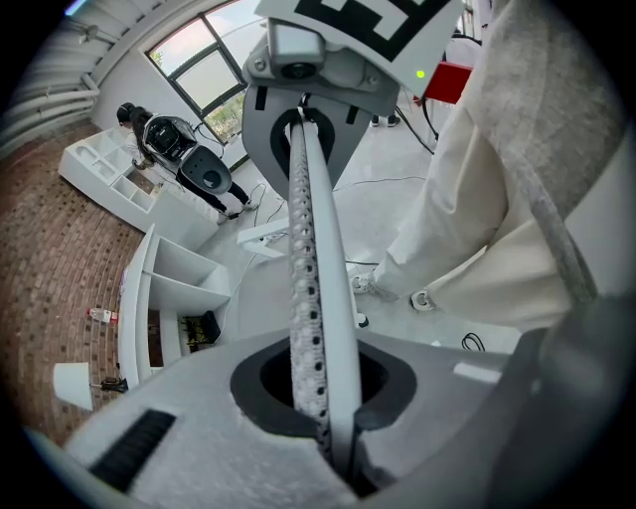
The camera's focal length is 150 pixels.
### I need to know which is nearer the camera, the point at x=339, y=131 or the point at x=211, y=342.
[A] the point at x=211, y=342
[B] the point at x=339, y=131
[B]

### Find the distance between the point at x=221, y=260 and the camera.
[A] 4.5 ft
[B] 6.4 ft
[A]

### The point at x=224, y=267 — depth?
[A] 1.0 ft
[B] 2.1 ft
[C] 4.2 ft
[D] 8.6 ft
[C]

### Let me check the distance from the point at x=224, y=267 to the point at x=200, y=222.
[A] 2.2 ft
[B] 4.8 ft
[A]

